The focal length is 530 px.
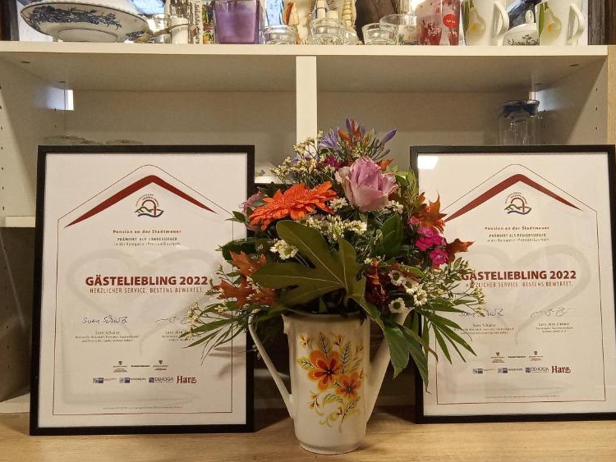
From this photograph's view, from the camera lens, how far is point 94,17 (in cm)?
101

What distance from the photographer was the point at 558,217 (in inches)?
37.6

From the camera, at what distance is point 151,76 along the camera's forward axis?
43.3 inches

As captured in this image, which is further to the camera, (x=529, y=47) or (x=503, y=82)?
(x=503, y=82)

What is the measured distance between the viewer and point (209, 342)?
0.93 meters

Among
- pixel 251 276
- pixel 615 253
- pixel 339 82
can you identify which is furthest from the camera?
pixel 339 82

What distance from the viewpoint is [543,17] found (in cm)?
101

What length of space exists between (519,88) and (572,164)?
302 mm

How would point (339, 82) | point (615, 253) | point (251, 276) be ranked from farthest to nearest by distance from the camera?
point (339, 82), point (615, 253), point (251, 276)

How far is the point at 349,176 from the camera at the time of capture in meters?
0.76

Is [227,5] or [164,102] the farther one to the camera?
[164,102]

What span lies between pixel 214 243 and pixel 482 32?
2.11 ft

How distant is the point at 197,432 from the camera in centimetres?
90

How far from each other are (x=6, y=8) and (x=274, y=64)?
187 inches

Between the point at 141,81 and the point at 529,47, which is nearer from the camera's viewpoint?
the point at 529,47

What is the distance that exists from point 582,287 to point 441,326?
34 cm

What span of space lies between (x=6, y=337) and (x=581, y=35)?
3.98 feet

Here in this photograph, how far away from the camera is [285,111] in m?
1.24

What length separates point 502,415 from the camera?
0.91 m

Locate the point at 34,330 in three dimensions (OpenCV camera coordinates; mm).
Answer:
(-467, 170, 931)

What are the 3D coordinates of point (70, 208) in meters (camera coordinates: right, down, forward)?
(-0.42, -0.04, 0.97)

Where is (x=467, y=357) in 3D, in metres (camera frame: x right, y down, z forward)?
(0.28, 0.22, 0.93)

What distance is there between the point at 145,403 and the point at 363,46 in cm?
72
